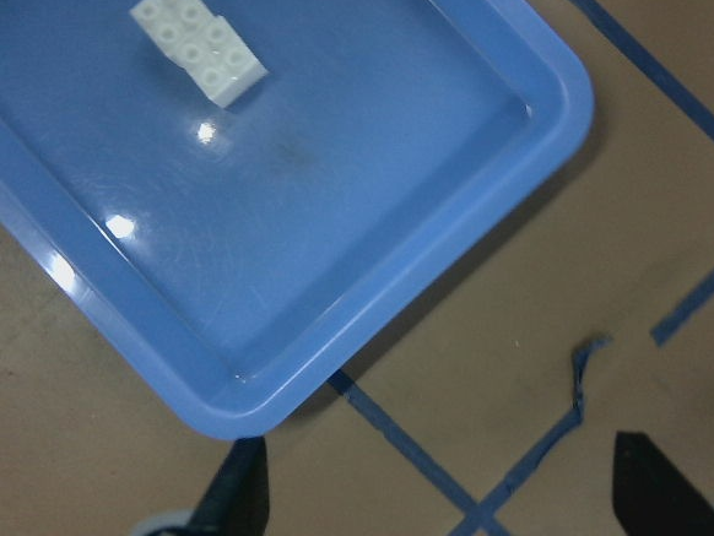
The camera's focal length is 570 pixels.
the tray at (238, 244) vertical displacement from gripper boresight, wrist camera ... 42 millimetres up
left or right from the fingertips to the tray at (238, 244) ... Left
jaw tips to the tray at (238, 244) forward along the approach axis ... 151 millimetres
